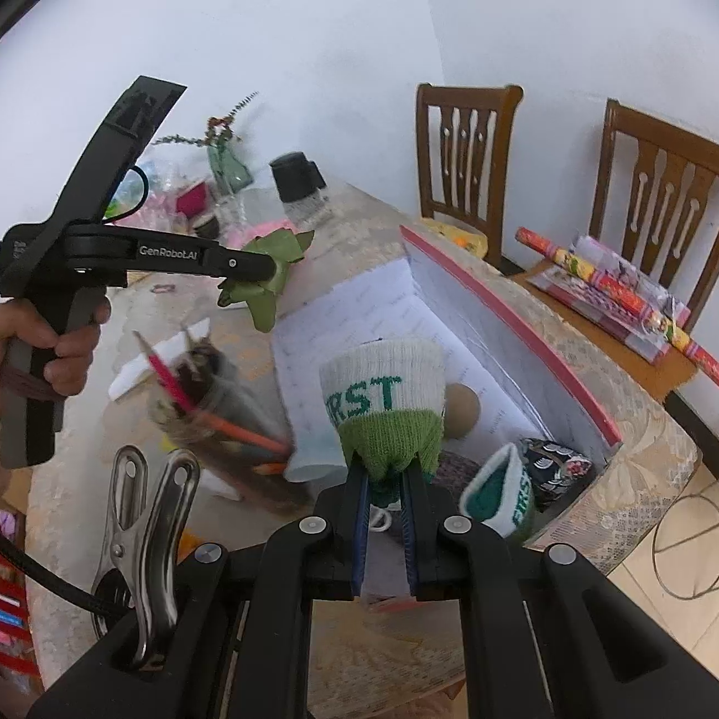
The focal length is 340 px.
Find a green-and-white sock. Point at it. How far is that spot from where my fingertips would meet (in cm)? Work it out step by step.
Where the fingertips would meet: pixel (390, 465), depth ≈ 12.9 cm
Green-and-white sock: pixel (385, 387), depth ≈ 11.1 cm
Ahead = object depth − fingertip depth = 11.1 − 12.9 = -1.8 cm
Right of the fingertips ≈ -0.2 cm
Down from the fingertips ≈ -3.1 cm
Total distance = √(ahead² + right² + down²) = √((-1.8)² + (-0.2)² + (-3.1)²) = 3.6 cm
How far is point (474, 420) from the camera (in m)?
0.231
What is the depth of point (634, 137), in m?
0.488
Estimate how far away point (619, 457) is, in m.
0.218
